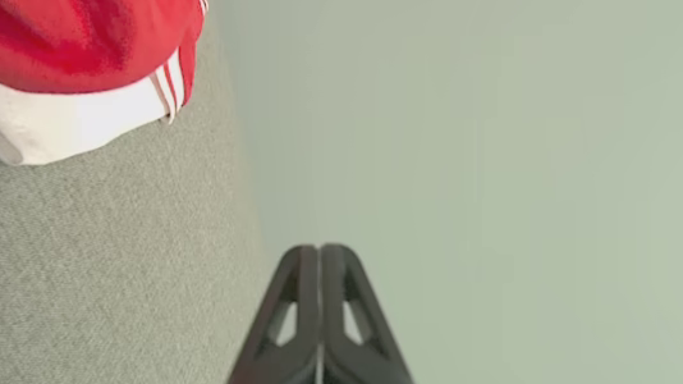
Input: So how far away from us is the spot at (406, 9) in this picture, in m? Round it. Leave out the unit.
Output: 0.71
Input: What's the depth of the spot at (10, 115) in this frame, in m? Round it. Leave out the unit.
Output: 0.18
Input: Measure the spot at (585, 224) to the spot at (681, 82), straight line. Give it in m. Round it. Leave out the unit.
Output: 0.20
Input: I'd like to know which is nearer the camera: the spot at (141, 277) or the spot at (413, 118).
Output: spot at (141, 277)
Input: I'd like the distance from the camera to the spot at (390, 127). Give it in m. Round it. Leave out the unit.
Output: 0.78
